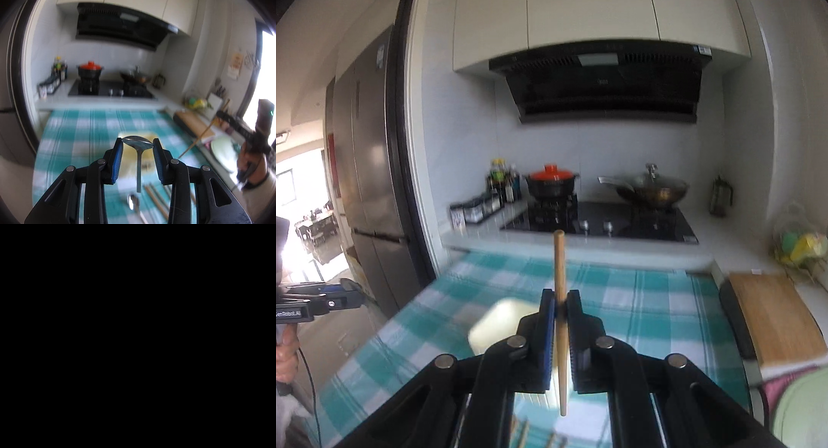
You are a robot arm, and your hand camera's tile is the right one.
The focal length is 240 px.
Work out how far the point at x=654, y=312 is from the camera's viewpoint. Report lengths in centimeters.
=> Around 50.6cm.
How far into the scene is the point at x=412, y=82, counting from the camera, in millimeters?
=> Around 648mm.
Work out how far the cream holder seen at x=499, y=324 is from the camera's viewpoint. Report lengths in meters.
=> Around 0.385m.
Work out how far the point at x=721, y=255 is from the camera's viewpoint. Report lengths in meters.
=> Around 0.606m.
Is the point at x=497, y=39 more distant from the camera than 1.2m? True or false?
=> False.
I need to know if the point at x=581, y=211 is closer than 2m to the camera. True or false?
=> True.
